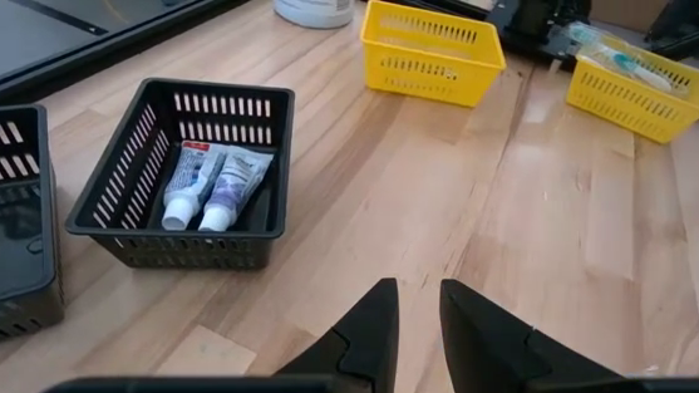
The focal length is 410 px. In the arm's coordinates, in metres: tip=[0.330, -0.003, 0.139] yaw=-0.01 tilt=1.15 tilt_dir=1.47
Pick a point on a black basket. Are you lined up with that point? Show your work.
Black basket: pixel (118, 206)
Spot straight below the gripper: below the image
Error right in the image ≈ -0.158 m
Error up in the image ≈ 0.124 m
Image right, in the arm's axes = (cos(yaw), sin(yaw)) = (cos(-0.01), sin(-0.01)) = (1.000, -0.010)
Image up, in the arm's axes = (-sin(yaw), cos(yaw)) = (0.010, 1.000)
Move = error right * image right + error up * image up = -0.158 * (1.000, -0.010) + 0.124 * (0.010, 1.000) = (-0.157, 0.126) m
Goal = tip + move = (0.330, -0.003) + (-0.157, 0.126) = (0.173, 0.123) m
Distance to move = sqrt((-0.157)^2 + 0.126^2) = 0.201 m
Lined up (within 0.02 m)? 0.201 >= 0.02, so no
